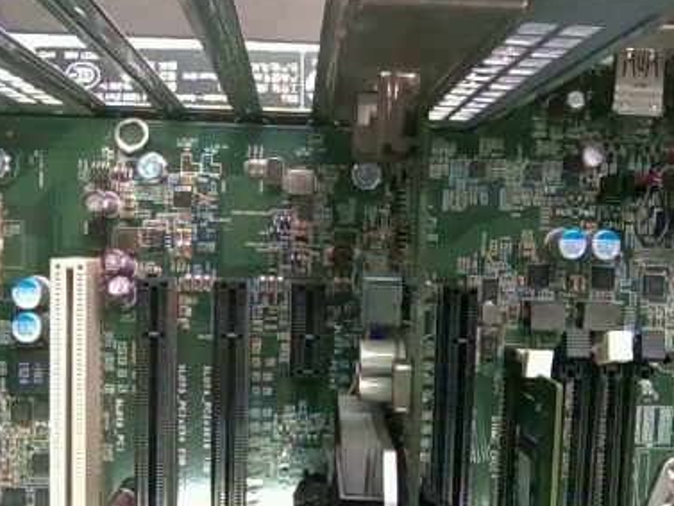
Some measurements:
What's the distance from my viewpoint to pixel x=154, y=172?
A. 337 millimeters B. 192 millimeters

B

what is distance of pixel x=163, y=396 to the camera
A. 191 millimeters B. 703 millimeters C. 100 millimeters D. 367 millimeters

A

Work out how far pixel x=45, y=428 is from the camera's viewpoint.
A. 365 millimeters B. 697 millimeters C. 100 millimeters D. 191 millimeters

D

Distance from pixel x=401, y=219 to pixel x=574, y=285?
A. 54 millimeters B. 12 millimeters C. 113 millimeters D. 26 millimeters

A

Taking depth into account, what's the distance between pixel x=163, y=396 and pixel x=45, y=428?
A. 22 millimeters B. 34 millimeters

B

Please report the distance between the lens and pixel x=671, y=383.
A. 129 millimeters B. 201 millimeters

B

Say the depth of pixel x=224, y=362.
A. 192 millimeters B. 94 millimeters

A

What is the distance between the camera and pixel x=401, y=219?
A. 188 millimeters B. 68 millimeters C. 134 millimeters D. 96 millimeters

A

